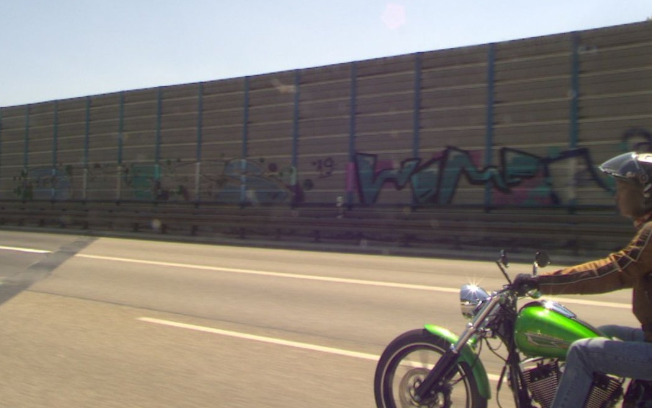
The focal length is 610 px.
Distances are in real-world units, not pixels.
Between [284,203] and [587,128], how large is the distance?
8781 millimetres

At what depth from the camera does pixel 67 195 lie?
24.6 metres

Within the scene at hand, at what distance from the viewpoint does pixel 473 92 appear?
49.9 feet

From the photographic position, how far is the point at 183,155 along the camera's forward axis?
21.0m

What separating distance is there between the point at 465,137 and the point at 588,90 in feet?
10.1

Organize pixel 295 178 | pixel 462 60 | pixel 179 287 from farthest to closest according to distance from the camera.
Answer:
pixel 295 178
pixel 462 60
pixel 179 287

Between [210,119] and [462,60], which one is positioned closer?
[462,60]

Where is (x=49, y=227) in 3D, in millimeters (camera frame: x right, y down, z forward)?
(-9767, 807, 21854)

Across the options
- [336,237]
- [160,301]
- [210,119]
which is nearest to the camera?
[160,301]

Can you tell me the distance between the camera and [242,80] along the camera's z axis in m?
19.6

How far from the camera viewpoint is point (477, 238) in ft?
49.3

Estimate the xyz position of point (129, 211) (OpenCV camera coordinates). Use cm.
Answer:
(-717, 26, 2245)

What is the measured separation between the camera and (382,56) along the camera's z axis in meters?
16.5

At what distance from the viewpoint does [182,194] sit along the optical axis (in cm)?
2099

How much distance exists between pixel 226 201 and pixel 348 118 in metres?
5.02

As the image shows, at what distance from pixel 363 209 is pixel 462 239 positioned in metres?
3.01

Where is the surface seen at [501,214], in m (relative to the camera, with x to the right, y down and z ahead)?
(3.94, 0.24, 13.54)

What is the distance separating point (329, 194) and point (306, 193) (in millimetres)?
813

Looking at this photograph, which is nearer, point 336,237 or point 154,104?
point 336,237

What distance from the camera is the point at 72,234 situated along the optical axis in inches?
765

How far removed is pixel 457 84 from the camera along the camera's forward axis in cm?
1546

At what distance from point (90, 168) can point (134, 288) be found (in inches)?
628

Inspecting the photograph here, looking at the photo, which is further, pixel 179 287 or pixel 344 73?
pixel 344 73
